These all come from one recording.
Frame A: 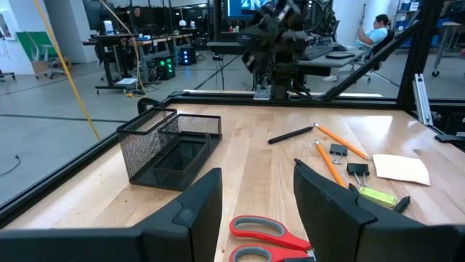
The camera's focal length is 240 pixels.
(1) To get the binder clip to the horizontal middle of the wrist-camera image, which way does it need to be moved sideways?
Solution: Left
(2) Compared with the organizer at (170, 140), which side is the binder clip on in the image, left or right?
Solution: Right
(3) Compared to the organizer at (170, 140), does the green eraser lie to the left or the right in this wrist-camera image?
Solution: Right
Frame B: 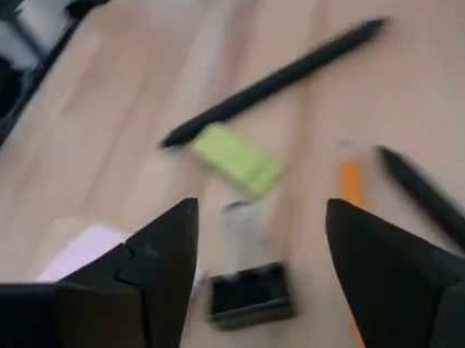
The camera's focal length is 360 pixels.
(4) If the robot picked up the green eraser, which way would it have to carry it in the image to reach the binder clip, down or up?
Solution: Down
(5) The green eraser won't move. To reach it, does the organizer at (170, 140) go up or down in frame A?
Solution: Down
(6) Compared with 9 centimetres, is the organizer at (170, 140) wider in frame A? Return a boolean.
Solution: True
